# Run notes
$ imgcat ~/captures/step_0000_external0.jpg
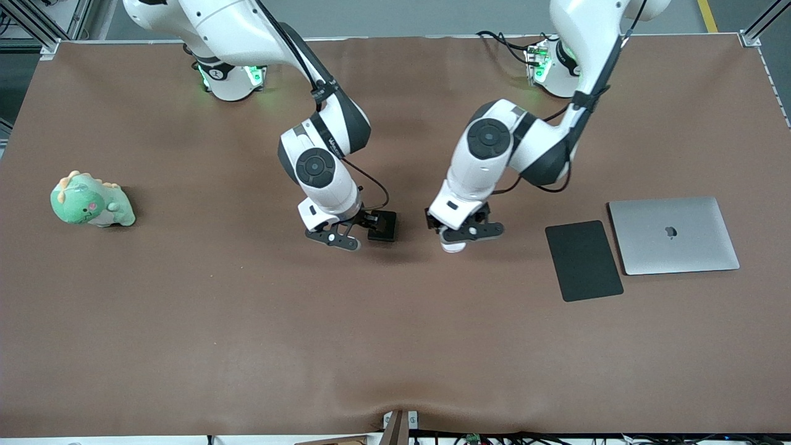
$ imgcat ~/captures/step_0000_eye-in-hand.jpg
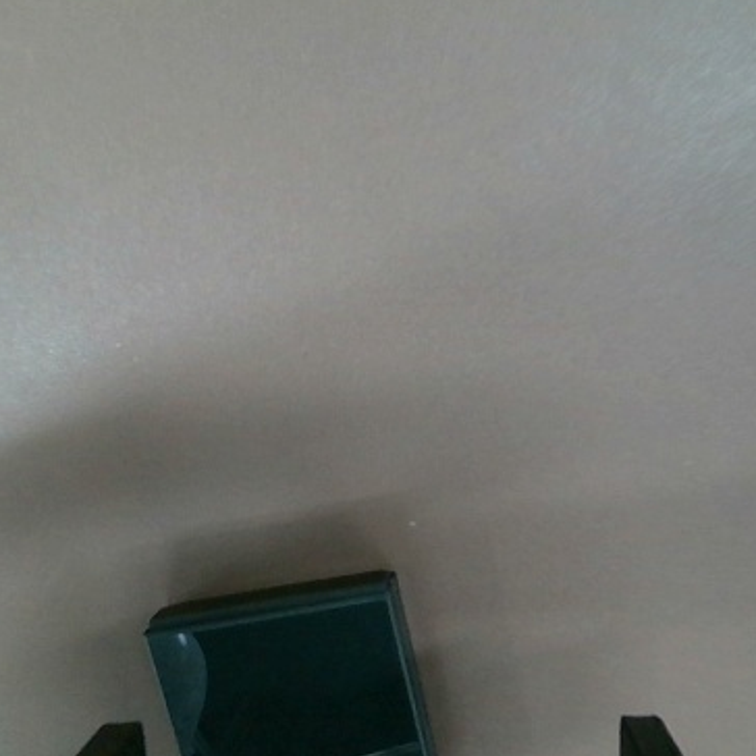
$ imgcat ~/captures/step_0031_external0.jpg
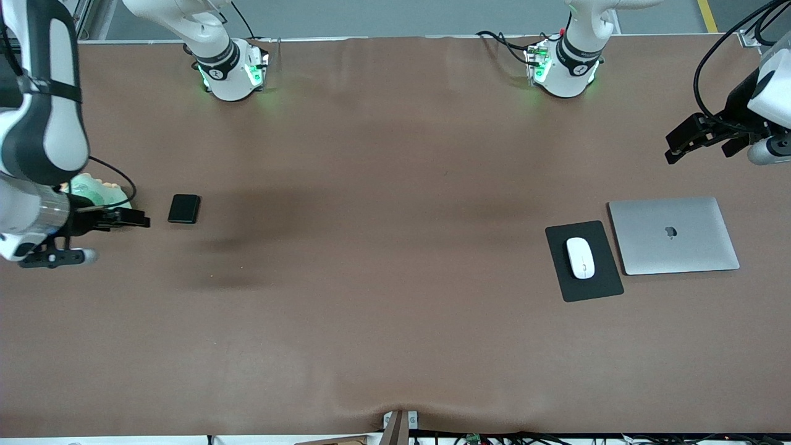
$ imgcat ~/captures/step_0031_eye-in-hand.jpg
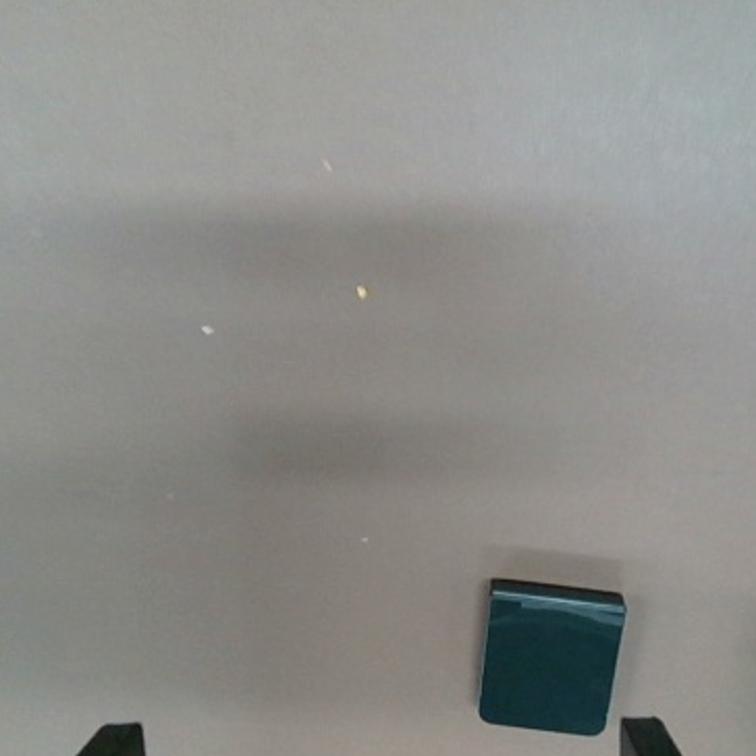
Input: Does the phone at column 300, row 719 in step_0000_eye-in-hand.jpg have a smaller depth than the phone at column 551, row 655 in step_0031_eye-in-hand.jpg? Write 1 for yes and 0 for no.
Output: 1
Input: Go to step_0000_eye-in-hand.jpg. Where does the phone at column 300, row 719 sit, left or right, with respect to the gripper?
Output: left
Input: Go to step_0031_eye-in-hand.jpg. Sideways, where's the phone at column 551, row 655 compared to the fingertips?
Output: 7.4 centimeters to the right
